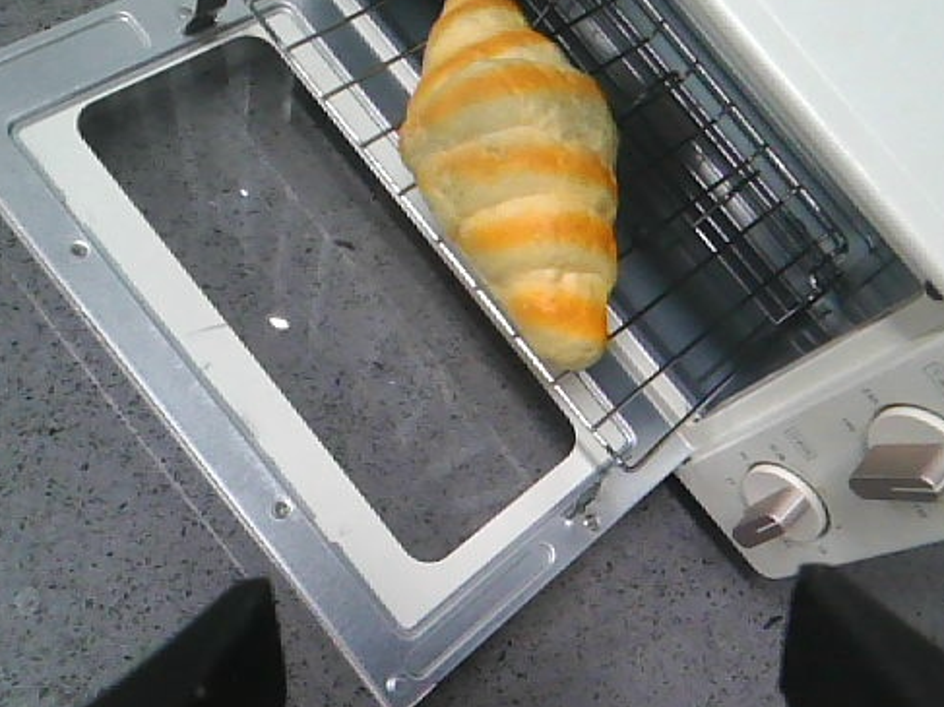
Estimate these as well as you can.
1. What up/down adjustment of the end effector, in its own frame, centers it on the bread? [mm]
37 up
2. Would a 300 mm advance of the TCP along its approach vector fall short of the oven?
no
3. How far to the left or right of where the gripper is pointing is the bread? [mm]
9 left
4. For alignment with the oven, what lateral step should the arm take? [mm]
108 right
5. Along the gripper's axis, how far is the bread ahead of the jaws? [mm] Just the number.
242
